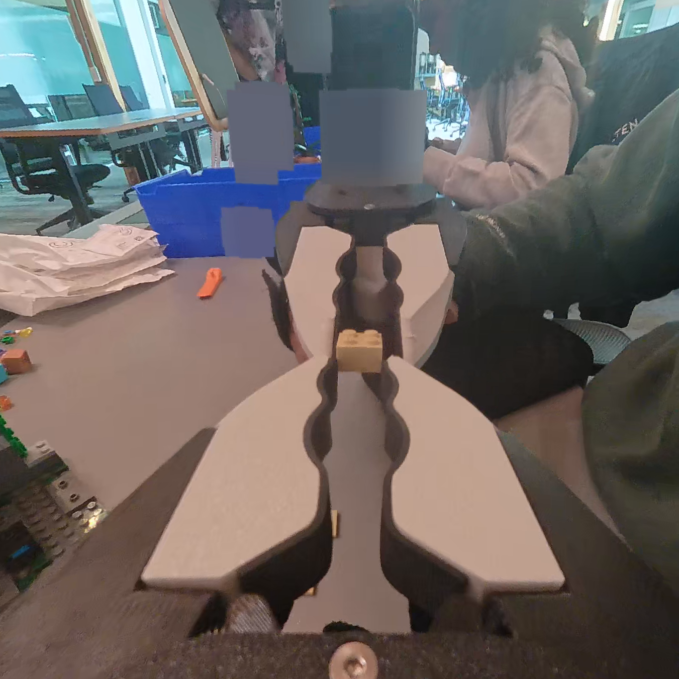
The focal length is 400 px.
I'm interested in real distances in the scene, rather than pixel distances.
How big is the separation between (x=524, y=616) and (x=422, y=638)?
17 millimetres

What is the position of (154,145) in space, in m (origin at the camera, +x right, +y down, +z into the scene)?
(-1.666, -1.717, 4.088)

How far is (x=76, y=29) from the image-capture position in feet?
15.307

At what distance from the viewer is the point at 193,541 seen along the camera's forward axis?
0.215 feet

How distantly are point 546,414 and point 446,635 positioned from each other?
269 mm

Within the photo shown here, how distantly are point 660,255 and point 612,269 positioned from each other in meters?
0.038

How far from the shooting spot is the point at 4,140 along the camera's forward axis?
120.10 inches

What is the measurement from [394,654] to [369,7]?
0.739 feet

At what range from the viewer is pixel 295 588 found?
0.067 m

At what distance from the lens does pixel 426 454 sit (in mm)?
84

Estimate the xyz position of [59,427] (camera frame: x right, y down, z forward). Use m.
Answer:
(-0.209, 0.070, 0.311)

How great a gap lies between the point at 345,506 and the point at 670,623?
0.190 meters

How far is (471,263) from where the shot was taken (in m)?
0.341

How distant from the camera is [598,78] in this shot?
0.836m

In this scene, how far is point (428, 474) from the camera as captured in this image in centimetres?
7.9

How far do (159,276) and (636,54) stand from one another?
0.911 m

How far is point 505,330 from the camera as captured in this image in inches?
13.85

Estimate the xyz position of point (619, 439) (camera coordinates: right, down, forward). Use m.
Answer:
(0.171, 0.062, 0.230)
